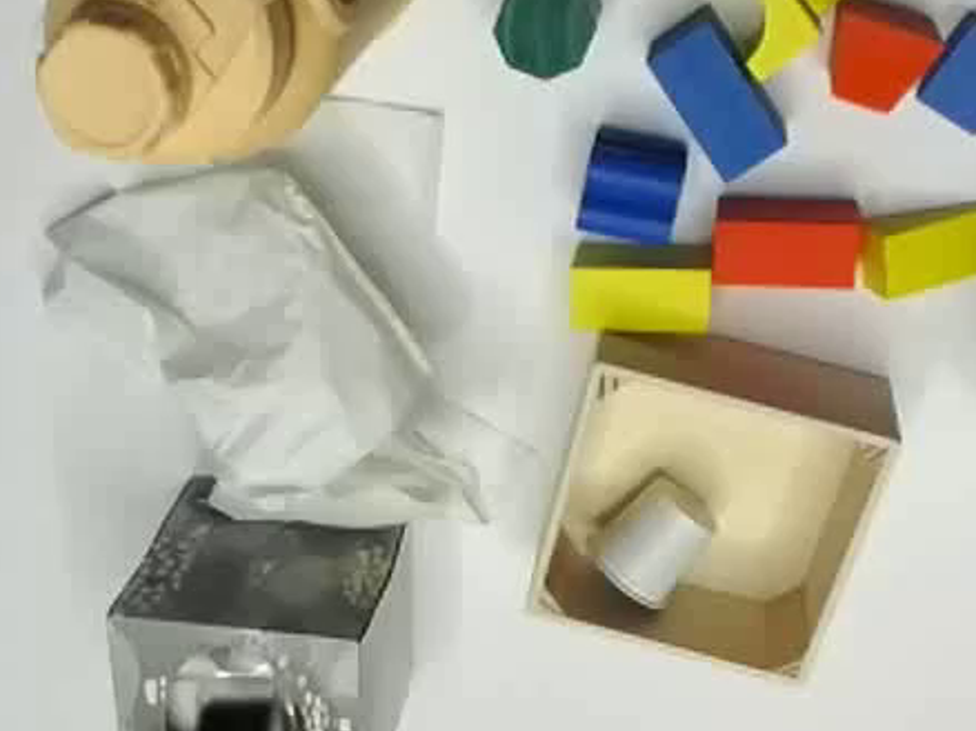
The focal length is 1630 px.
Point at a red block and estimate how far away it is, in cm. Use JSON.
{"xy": [792, 243], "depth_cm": 67.5}
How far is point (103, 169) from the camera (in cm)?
74.5
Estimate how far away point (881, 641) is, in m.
0.795
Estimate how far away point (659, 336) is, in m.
0.722
